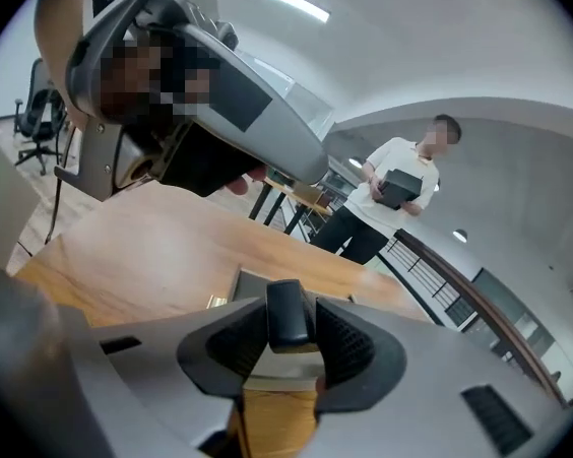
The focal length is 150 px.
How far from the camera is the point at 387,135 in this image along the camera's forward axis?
3466 millimetres

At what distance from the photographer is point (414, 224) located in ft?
18.413

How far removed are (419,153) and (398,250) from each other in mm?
6904

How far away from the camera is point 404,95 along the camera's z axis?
1.192 m

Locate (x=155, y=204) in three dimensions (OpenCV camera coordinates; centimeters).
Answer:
(-30.8, -5.4, 29.7)

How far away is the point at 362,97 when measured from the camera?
229.2 cm

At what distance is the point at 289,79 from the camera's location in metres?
2.398

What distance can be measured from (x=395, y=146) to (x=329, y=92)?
9.690ft

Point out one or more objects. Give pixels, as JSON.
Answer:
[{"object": "remote", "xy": [287, 311]}]

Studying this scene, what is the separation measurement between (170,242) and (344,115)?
3.710 metres

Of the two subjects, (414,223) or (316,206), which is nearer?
(316,206)

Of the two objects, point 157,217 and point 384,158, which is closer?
point 157,217

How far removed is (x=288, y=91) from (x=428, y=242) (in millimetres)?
6980

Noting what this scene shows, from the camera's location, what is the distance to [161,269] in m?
0.207

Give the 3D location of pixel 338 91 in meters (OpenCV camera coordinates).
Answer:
(1.145, -2.989, 2.552)

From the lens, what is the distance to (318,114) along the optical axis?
9.604 feet

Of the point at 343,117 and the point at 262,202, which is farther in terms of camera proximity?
the point at 343,117

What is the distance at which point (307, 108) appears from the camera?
2865 mm
